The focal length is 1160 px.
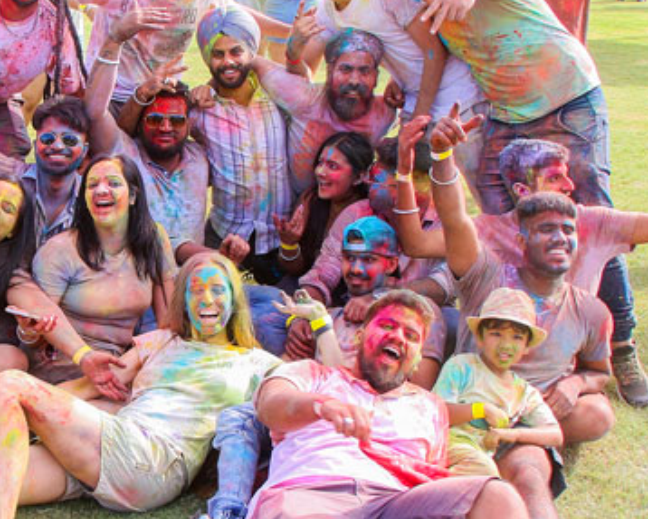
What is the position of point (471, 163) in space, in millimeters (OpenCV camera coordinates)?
(689, -450, 5617)

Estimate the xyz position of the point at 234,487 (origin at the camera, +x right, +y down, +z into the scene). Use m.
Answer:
(-0.30, 0.76, 3.84)

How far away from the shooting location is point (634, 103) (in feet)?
36.5

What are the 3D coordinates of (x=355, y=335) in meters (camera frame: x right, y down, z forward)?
(0.12, 0.30, 4.55)

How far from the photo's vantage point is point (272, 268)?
18.4 ft

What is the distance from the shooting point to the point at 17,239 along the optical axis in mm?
4761

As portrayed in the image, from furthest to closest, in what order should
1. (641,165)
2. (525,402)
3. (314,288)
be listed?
(641,165) → (314,288) → (525,402)

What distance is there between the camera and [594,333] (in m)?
4.56

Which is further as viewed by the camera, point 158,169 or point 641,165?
point 641,165

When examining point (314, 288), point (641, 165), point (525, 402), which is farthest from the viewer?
point (641, 165)

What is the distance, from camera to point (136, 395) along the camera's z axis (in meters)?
4.22

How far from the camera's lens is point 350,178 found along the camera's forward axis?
5.35 m

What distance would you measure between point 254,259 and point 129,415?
1.63 m

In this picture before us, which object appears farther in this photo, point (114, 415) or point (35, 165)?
point (35, 165)

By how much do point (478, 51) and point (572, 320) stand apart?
142 centimetres

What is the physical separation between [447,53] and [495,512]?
9.23 feet

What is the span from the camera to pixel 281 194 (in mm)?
5613

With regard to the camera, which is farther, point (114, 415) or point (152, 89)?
point (152, 89)

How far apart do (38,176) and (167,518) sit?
6.29 ft

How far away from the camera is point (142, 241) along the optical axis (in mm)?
4769

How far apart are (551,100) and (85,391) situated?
2431mm

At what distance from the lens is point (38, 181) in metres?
5.23

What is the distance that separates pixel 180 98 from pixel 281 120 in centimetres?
53
